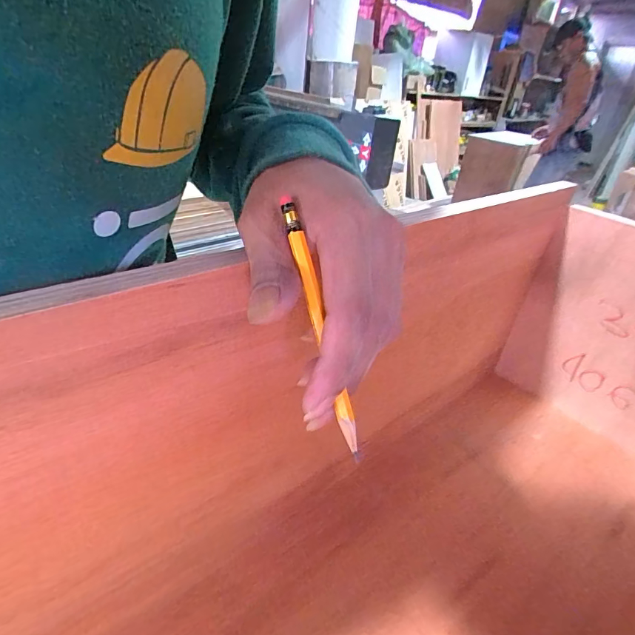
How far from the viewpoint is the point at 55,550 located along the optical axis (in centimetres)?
22.7

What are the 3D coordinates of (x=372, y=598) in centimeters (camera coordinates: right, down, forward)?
(4.7, 23.8, 35.0)

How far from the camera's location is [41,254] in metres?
0.179

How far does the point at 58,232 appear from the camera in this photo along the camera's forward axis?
0.179 m

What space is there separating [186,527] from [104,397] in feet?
0.497

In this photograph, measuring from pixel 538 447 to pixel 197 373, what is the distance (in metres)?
0.464

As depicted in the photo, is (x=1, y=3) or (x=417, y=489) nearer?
(x=1, y=3)

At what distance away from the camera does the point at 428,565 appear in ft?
1.250

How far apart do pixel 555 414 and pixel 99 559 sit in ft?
1.817

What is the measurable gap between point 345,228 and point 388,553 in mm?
333

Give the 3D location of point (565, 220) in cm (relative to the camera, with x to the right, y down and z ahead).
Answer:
(30.1, -11.8, 50.3)

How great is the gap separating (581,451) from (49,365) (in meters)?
0.574

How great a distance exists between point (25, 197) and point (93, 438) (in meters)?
0.120

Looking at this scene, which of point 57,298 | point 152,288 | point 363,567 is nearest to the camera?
point 57,298

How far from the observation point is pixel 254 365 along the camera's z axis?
0.874 ft

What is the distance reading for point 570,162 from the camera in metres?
2.389

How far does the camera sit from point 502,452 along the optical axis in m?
0.508

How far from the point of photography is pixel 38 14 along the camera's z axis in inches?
5.36

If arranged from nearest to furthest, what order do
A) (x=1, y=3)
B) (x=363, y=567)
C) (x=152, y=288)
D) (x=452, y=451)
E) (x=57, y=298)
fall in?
(x=1, y=3)
(x=57, y=298)
(x=152, y=288)
(x=363, y=567)
(x=452, y=451)

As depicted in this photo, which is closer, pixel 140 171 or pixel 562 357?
pixel 140 171

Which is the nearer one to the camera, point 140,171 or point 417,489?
point 140,171

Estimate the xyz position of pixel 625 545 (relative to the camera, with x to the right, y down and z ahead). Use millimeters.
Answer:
(294, 217, 394)

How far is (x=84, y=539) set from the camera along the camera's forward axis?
0.782ft
